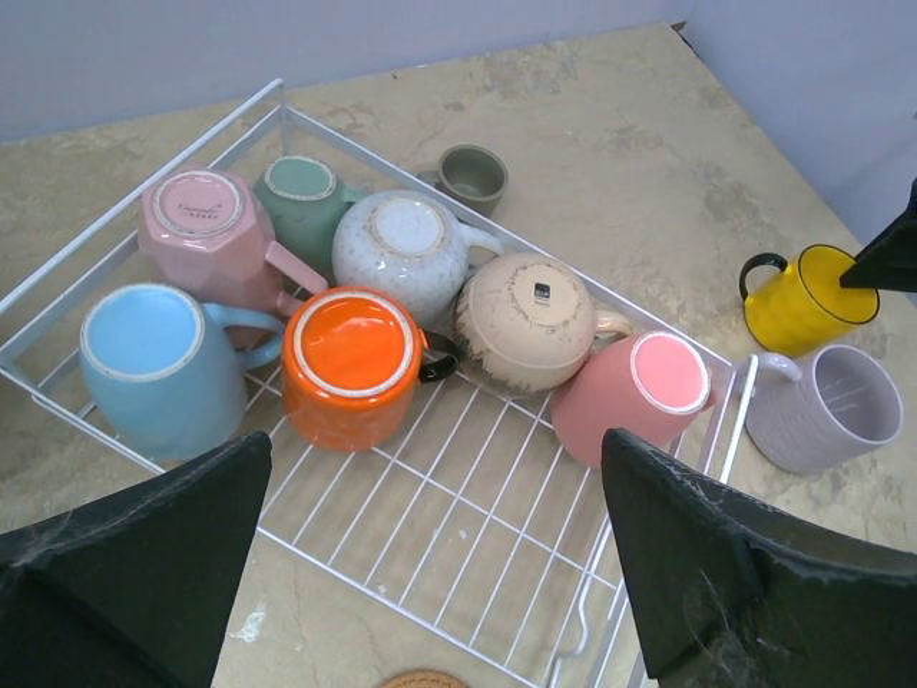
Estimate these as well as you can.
[request] I need to center on the pink mug at column 645, row 386. Shift left or right?
[reply] right
[request] How far do I need to slide sideways to line up with the orange mug at column 354, row 347? In cm, please. A rough figure will do. Digits only. Positive means right.
[reply] -6
[request] In gripper-forward terms, how far away is the pink mug at column 645, row 386 from the tips? In cm, please. A rough figure will do. Digits only.
[reply] 13
[request] Range to the orange mug at column 354, row 347? In cm, please. A rough figure will do. Digits only.
[reply] 33
